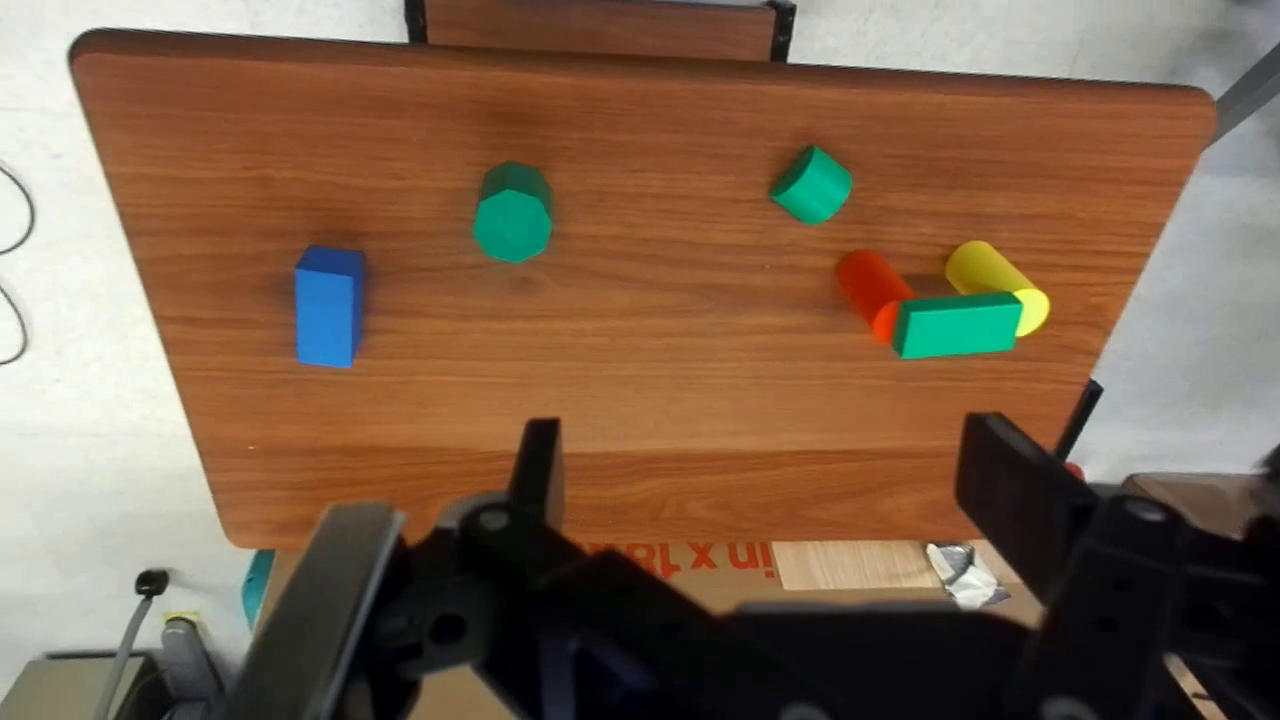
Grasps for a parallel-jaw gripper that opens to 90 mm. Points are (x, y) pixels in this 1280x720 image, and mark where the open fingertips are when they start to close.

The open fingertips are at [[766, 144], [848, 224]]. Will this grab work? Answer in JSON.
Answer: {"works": true}

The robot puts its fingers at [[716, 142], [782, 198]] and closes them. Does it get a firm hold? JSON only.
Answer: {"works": false, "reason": "finger_hits_object"}

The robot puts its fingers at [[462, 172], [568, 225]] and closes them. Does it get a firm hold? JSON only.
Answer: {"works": true}

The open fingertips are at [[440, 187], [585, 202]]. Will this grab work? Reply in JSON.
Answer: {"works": true}

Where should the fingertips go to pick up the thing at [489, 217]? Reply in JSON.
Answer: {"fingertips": [[456, 196], [569, 211]]}

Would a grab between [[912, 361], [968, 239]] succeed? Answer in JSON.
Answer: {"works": true}

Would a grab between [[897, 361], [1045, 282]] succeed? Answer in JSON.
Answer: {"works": false, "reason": "slips"}

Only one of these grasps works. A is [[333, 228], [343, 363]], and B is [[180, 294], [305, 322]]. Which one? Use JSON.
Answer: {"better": "A", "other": "finger_hits_object"}

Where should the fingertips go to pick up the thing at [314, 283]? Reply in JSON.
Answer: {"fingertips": [[287, 293], [385, 306]]}

